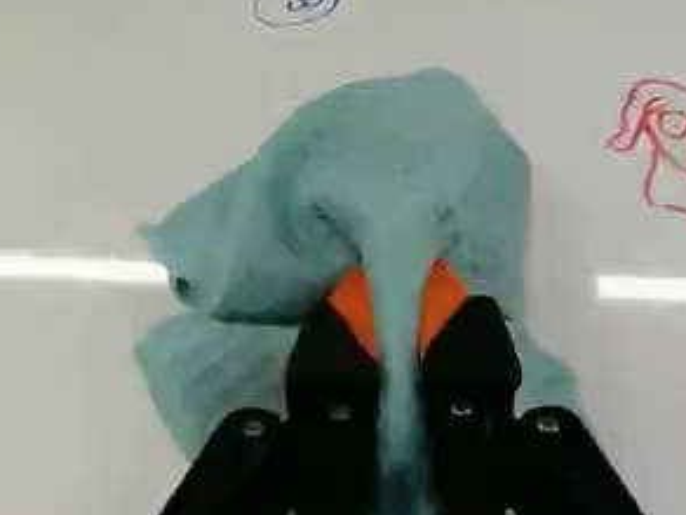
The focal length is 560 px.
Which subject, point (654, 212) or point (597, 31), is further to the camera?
point (597, 31)

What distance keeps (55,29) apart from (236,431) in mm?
335

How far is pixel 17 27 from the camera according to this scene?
0.36 m

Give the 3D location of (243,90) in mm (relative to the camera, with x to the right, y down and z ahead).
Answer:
(-57, -96, 319)

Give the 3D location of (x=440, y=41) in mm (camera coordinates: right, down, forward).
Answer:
(59, -131, 323)

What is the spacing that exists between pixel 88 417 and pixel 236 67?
200mm

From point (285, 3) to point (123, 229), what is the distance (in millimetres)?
180

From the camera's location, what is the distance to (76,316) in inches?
10.18

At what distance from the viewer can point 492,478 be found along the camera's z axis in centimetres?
11.6

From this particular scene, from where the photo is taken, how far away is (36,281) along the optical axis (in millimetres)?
271

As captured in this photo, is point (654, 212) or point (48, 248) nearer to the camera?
point (654, 212)

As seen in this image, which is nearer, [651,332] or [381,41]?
[651,332]

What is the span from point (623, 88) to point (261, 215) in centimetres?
23.2

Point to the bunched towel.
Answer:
(412,154)

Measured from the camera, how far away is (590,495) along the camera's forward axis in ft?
0.36

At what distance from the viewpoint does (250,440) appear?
12.8 cm

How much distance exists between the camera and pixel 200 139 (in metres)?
0.30

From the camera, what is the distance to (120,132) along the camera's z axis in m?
0.31
